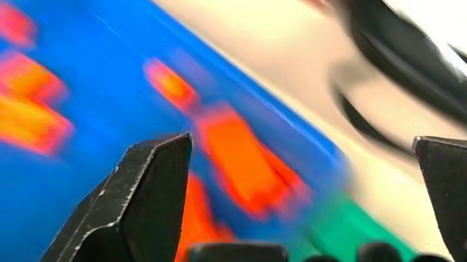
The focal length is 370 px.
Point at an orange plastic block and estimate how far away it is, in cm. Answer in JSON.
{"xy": [24, 123], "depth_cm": 24.2}
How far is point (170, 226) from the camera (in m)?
0.079
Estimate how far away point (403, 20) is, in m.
0.354
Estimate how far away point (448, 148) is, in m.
0.087
